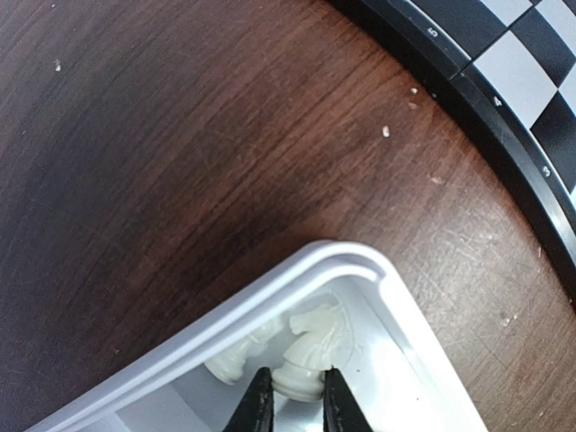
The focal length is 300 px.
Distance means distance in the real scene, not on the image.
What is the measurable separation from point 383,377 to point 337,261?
1.79 inches

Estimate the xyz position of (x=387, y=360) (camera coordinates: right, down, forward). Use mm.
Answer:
(31, 47, 94)

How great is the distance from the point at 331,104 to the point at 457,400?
4.95 inches

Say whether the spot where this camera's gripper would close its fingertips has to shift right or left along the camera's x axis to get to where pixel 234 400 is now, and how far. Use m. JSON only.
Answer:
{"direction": "left", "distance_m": 0.023}

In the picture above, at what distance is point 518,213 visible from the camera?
3.93 inches

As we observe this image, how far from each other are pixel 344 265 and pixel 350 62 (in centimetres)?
7.3

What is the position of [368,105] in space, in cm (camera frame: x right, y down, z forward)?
(2.6, -4.2, 10.0)

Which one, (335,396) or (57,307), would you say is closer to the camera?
(335,396)

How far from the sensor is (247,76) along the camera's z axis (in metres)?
0.101

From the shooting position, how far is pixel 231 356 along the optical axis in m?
0.091

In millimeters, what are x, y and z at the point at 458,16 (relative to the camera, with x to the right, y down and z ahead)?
(62, -79, 85)

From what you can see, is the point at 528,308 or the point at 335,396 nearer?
the point at 335,396

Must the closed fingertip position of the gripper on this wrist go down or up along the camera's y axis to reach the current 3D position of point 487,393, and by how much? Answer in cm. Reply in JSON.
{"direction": "down", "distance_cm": 2.0}

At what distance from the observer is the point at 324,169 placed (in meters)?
0.100

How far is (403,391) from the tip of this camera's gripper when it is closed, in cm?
3.9

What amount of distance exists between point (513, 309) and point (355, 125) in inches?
3.83

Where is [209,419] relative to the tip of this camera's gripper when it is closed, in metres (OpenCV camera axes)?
(-0.034, 0.021, 0.003)

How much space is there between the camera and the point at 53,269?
0.327ft

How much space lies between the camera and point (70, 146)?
10.0cm

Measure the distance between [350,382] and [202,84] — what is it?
4.70 inches

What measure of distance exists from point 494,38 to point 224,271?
0.135 meters

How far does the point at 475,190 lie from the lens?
0.328ft

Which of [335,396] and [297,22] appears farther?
[297,22]

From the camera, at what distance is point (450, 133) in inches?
3.95

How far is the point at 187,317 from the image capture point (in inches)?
3.91
